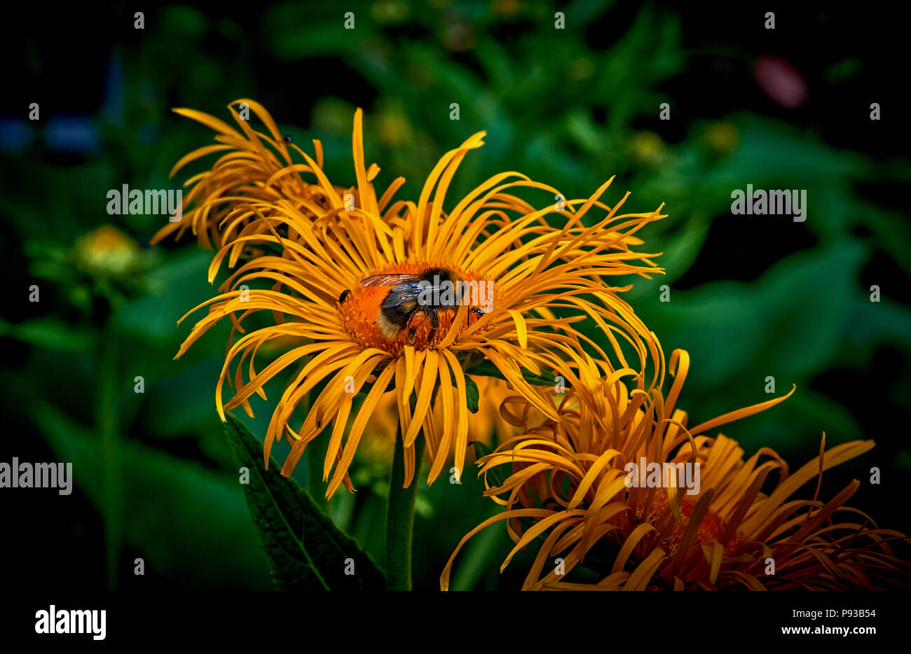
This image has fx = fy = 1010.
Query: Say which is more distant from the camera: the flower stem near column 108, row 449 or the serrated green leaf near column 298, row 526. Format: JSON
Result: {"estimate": "flower stem"}
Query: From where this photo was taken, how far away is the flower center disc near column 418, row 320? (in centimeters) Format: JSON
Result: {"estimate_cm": 17.8}
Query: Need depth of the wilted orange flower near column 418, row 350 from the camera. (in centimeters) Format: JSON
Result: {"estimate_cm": 17.5}
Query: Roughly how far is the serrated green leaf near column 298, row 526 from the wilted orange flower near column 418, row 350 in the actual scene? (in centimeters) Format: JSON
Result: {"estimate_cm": 3.7}
